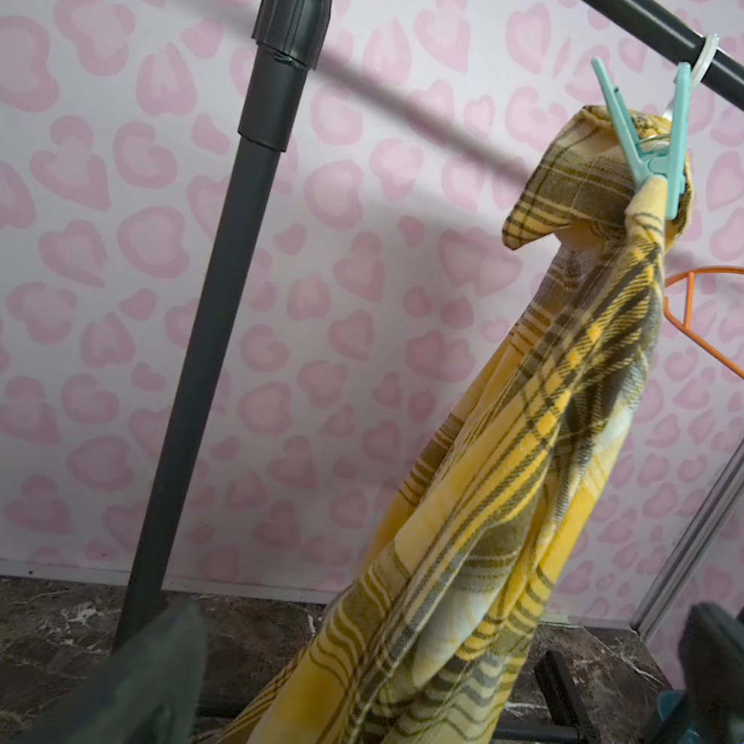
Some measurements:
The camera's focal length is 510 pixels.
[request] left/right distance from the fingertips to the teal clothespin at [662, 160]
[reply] 9.4 cm right
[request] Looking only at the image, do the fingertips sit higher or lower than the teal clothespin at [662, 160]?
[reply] Lower
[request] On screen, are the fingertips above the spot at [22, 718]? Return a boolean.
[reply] True
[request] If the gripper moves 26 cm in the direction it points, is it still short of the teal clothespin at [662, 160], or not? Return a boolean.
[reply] False
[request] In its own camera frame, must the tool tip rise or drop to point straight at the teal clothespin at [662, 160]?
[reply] Up
